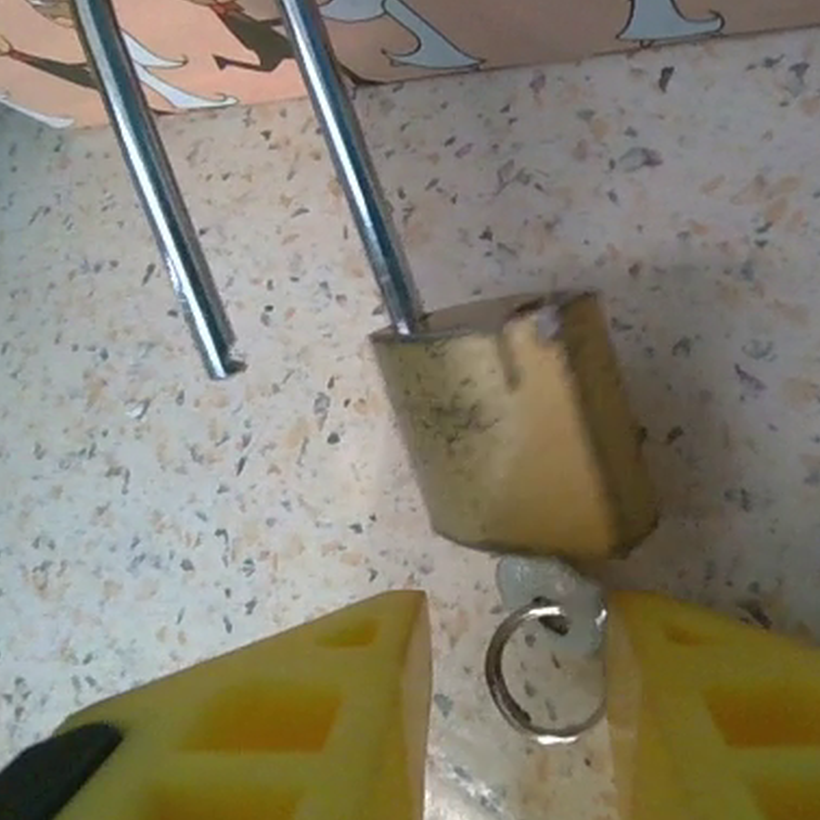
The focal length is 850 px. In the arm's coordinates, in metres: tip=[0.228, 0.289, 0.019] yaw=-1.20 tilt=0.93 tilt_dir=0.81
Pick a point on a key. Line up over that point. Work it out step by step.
Key: at (543, 584)
Going straight down, the gripper lands at: (547, 636)
Gap right in the picture ≈ 0.001 m
Gap up in the picture ≈ 0.005 m
Picture right, in the arm's axes = (cos(yaw), sin(yaw)) = (cos(-1.20), sin(-1.20)) = (0.362, -0.932)
Picture up, in the arm's axes = (-sin(yaw), cos(yaw)) = (0.932, 0.362)
Move = gap right × picture right + gap up × picture up = 0.001 × (0.362, -0.932) + 0.005 × (0.932, 0.362) = (0.005, 0.001) m
New position = tip + move = (0.228, 0.289) + (0.005, 0.001) = (0.233, 0.290) m
Distance to move = √(0.005² + 0.001²) = 0.005 m
Lined up already (within 0.02 m)? 0.005 < 0.02, so yes
